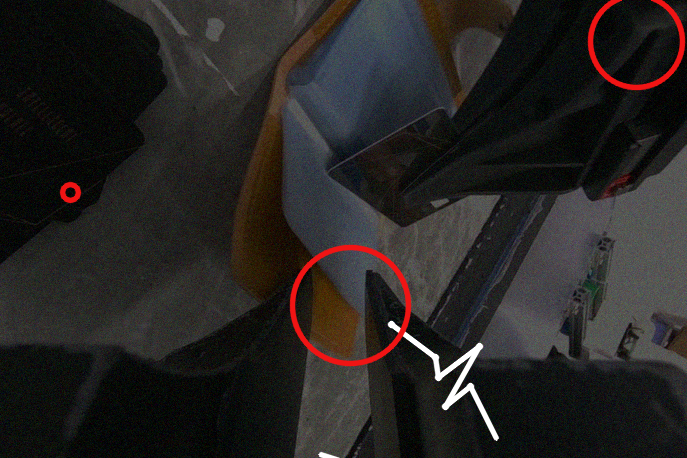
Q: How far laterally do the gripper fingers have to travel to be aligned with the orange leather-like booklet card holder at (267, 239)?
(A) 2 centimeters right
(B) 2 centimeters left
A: B
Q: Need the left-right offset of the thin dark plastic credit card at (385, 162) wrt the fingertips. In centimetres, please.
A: 2 centimeters right
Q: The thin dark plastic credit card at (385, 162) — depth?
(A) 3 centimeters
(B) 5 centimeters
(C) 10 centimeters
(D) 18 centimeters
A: D
